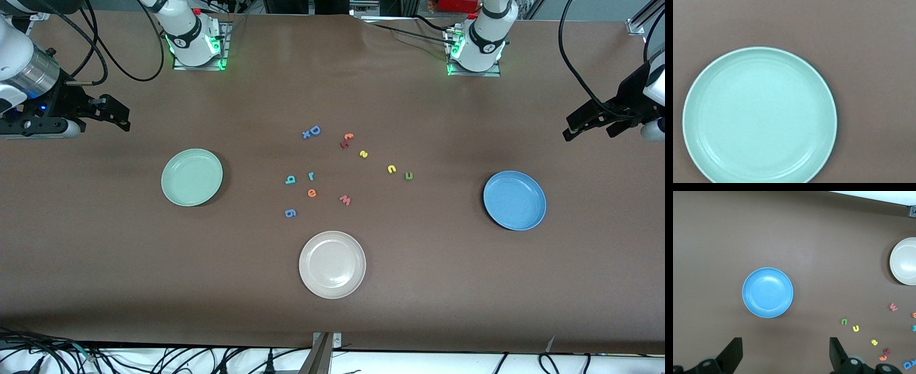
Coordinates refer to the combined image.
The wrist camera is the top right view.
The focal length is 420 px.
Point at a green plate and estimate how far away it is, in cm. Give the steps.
Pixel: (759, 121)
Endpoints: (682, 122), (837, 122)
Size in pixels = 837 - 682 = 155 px
Real size ≈ 20.1 cm
Depth = focal length · real size / size in pixels = 420 · 20.1 / 155 = 54.5 cm
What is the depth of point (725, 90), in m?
0.550
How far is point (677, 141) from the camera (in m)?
0.568
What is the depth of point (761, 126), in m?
0.559
